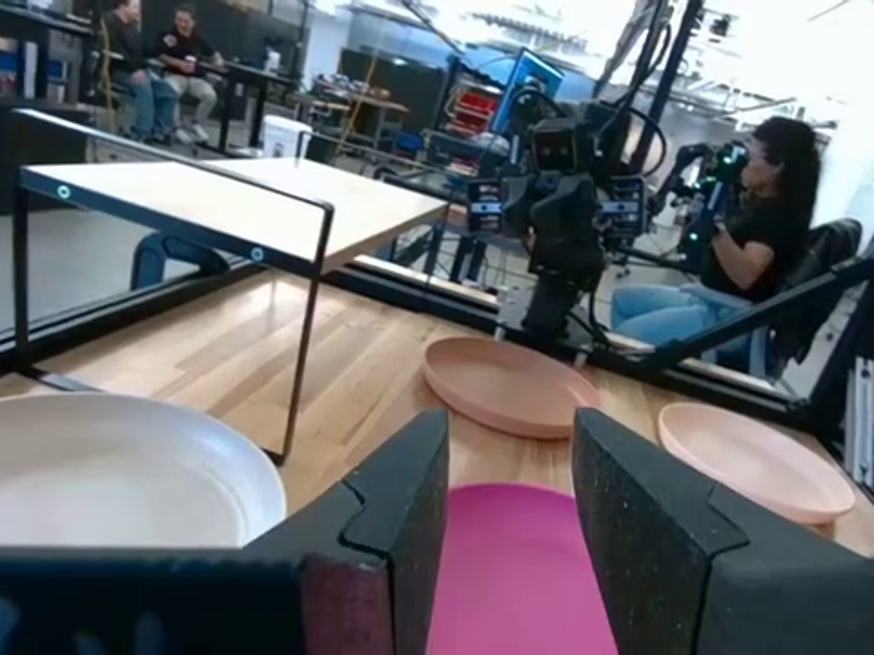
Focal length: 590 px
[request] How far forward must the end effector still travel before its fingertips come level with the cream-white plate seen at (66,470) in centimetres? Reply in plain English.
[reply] The cream-white plate is 18.7 cm ahead.
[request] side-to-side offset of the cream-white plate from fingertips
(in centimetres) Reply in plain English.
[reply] 23.7 cm left.
